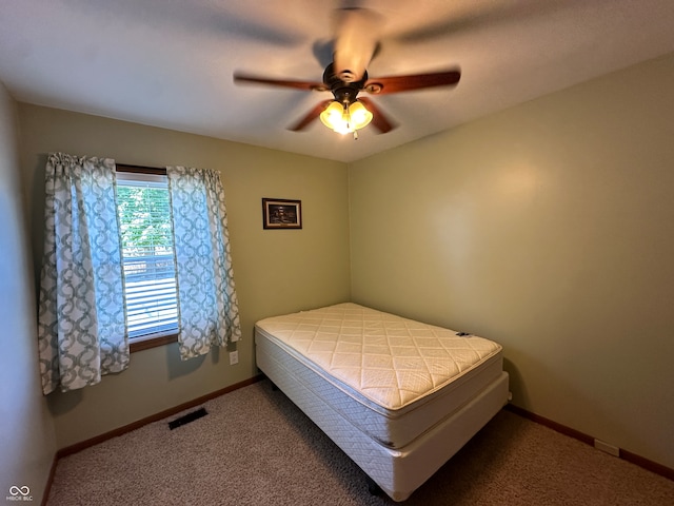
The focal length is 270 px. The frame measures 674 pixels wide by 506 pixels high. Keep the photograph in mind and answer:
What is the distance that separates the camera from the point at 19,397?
1.33 meters

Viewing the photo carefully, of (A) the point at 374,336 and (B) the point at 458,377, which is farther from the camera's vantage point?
(A) the point at 374,336

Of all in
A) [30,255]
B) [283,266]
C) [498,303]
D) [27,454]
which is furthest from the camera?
[283,266]

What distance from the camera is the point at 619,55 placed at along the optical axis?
1437 mm

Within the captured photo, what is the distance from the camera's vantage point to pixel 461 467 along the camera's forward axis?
5.32 ft

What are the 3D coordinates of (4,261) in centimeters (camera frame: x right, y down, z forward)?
(-158, 4, 128)

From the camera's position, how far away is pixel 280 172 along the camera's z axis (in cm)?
279

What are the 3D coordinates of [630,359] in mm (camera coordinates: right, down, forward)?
(1756, 640, 1615)

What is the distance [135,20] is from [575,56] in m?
2.12

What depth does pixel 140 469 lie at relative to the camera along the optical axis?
1680 mm

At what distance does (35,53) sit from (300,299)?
8.11 feet

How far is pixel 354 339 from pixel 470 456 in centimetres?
101

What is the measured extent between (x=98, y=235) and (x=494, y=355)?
111 inches

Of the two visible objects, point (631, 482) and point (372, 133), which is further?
point (372, 133)

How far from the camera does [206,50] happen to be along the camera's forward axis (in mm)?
1293

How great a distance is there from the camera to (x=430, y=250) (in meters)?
2.56

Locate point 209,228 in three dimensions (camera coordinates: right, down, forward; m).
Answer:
(-1.08, -0.21, 2.28)

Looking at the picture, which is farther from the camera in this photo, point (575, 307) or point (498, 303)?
point (498, 303)

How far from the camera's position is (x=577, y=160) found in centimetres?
173

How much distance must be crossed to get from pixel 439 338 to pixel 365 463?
3.32ft

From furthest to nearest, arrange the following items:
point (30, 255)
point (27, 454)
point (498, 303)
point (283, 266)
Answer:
point (283, 266) > point (498, 303) > point (30, 255) > point (27, 454)

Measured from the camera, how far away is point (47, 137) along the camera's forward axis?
5.74 feet

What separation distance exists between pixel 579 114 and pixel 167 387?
3.55 metres
